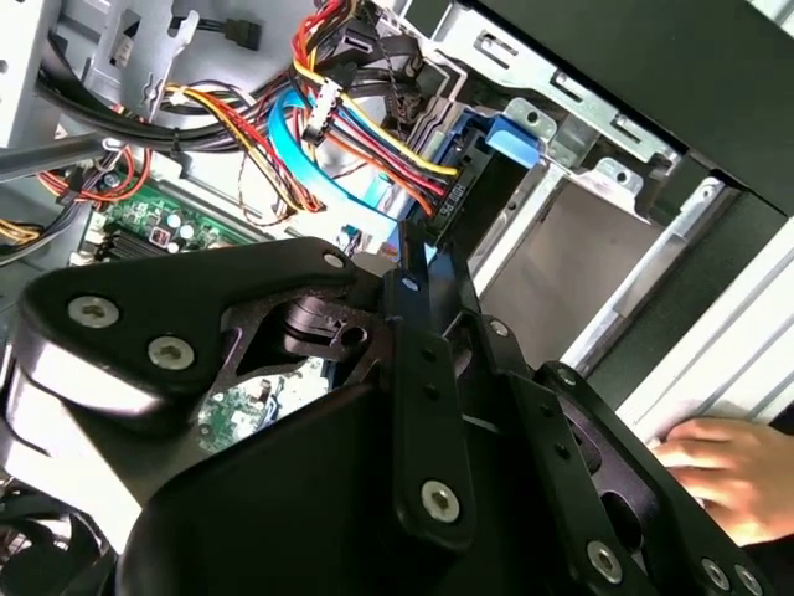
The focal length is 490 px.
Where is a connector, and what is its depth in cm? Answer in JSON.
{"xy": [241, 31], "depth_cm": 27.4}
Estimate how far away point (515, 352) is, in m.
0.12
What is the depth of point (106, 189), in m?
0.30
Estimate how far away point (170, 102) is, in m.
0.27
